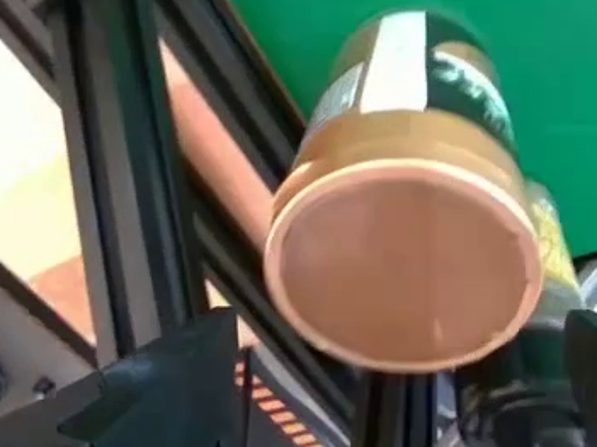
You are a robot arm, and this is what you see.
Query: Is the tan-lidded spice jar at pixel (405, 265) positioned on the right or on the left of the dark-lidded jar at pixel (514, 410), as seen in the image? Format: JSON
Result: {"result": "left"}
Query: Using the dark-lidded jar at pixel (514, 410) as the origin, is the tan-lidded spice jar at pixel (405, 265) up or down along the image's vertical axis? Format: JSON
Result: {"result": "up"}
